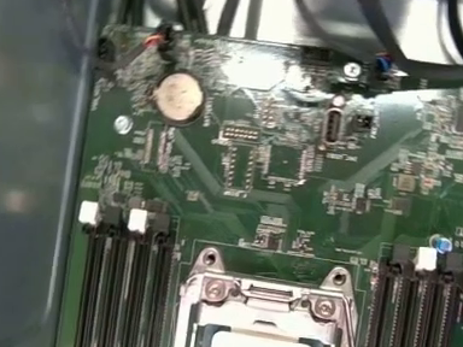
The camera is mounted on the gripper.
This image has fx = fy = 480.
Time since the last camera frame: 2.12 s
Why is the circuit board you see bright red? It's green, not red.
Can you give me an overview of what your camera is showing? I'm looking down at a green circuit board covered in small electronic components. A metal-framed socket sits at the bottom, with long dark slots on both sides of it. There is a round coin-like part near the upper left, and dark cables run across the top.
Let me know the depth of the cpu cover at (264, 296). Roughly is fine. Roughly 8 inches
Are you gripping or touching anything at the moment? I can't see any gripper fingers in this view, so I can't tell whether I'm holding or touching anything.
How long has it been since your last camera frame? It has been 2.12 s since the last camera frame.
is the round silver battery at (176, 98) over 0.4 inches wide
(Y/N) Y
